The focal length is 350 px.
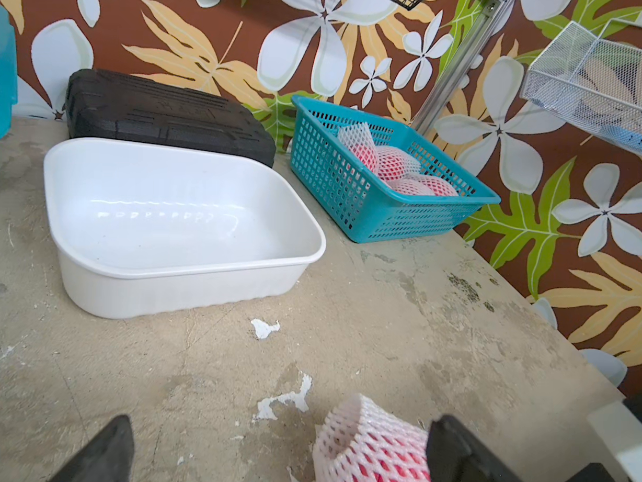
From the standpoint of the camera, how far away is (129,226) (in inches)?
13.11

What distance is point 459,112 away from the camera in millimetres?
823

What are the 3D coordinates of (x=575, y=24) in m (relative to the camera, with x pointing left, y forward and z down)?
(-0.383, 0.577, -0.308)

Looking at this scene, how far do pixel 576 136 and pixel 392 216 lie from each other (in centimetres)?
42.3

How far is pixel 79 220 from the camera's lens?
0.306 meters

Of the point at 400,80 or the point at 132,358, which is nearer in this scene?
the point at 132,358

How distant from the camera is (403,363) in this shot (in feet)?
1.278

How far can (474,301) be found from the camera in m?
0.573

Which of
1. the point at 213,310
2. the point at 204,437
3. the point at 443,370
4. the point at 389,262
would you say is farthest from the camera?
the point at 389,262

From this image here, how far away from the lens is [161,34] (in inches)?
17.44

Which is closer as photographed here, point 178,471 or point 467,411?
point 178,471

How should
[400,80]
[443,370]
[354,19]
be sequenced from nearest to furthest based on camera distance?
1. [443,370]
2. [354,19]
3. [400,80]

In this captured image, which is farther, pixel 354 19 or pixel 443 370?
pixel 354 19

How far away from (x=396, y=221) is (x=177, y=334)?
0.335 metres

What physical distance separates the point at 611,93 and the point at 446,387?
1.823ft

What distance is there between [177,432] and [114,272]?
0.109 meters

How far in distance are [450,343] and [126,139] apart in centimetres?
43.8

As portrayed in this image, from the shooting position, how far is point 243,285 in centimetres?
30.9

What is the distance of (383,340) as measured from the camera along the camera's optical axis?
402 millimetres

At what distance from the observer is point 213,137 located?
412mm

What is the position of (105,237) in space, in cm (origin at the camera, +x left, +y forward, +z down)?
(20.2, 30.9, -0.3)

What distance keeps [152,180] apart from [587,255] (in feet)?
2.346

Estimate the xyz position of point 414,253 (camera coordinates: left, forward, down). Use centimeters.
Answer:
(-14.9, 59.4, 1.9)
